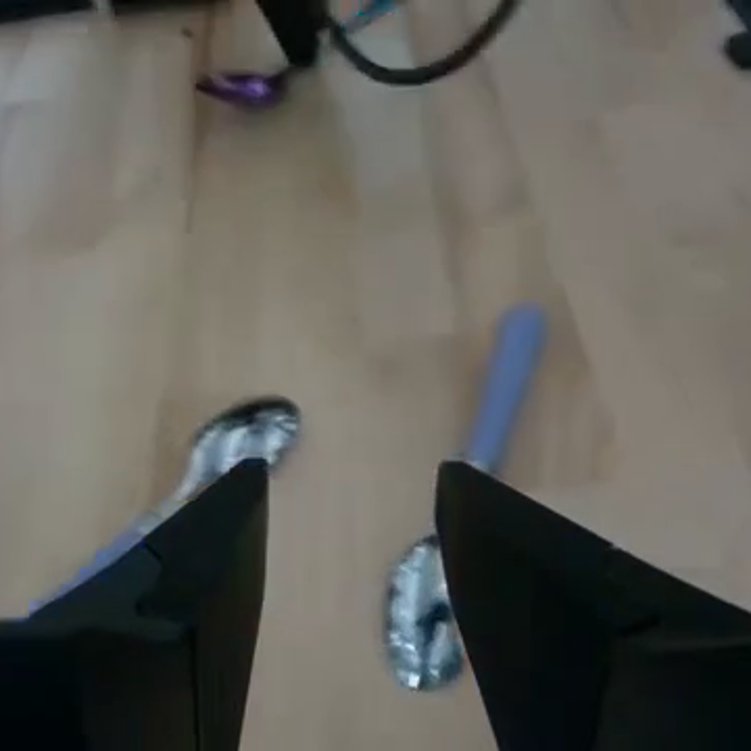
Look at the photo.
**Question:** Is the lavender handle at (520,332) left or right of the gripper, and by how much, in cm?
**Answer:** right 8.5 cm

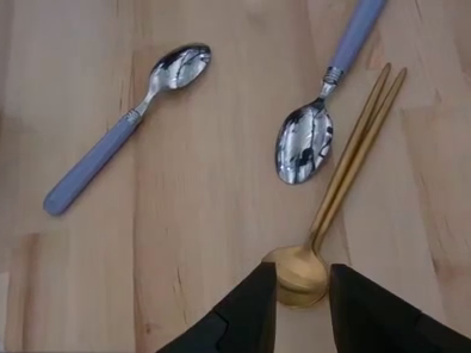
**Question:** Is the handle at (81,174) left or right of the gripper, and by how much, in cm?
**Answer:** left 14.6 cm

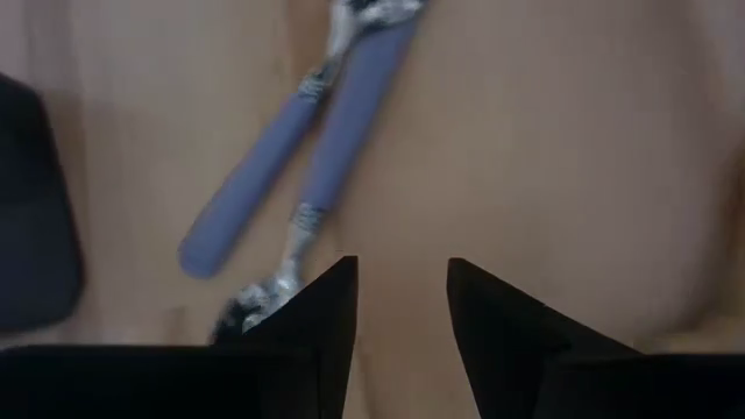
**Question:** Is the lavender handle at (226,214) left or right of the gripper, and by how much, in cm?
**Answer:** left 6.9 cm

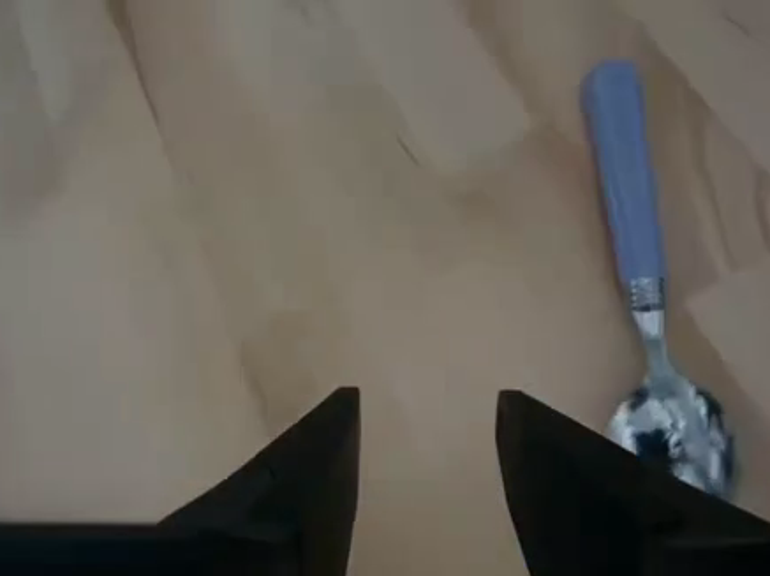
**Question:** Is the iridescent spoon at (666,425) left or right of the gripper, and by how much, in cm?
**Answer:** right 7.1 cm

